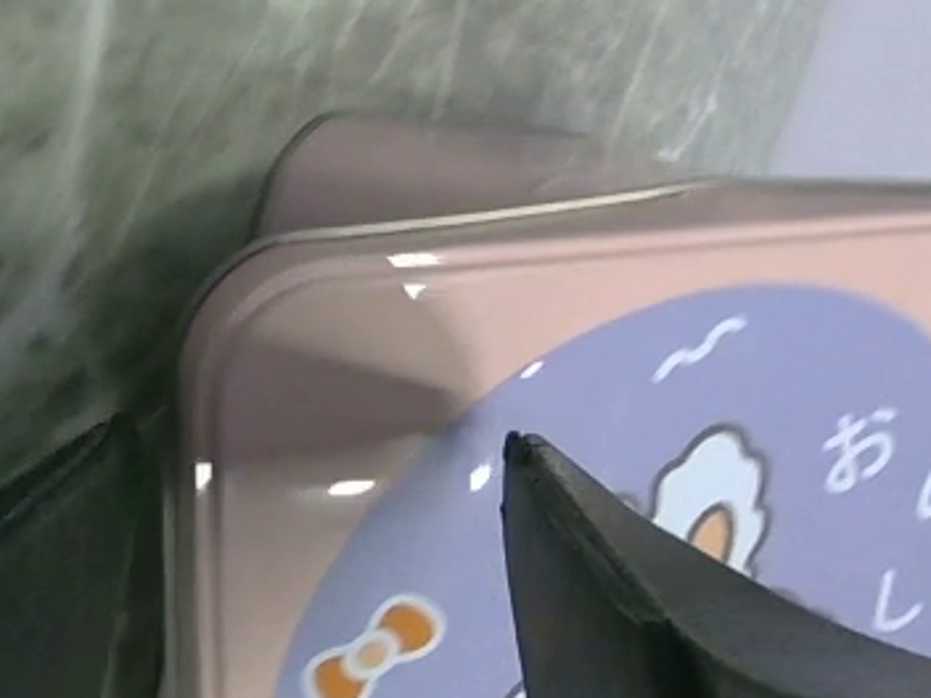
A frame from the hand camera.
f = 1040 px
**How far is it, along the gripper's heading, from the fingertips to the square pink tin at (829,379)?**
roughly 30 mm

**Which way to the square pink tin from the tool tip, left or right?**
right

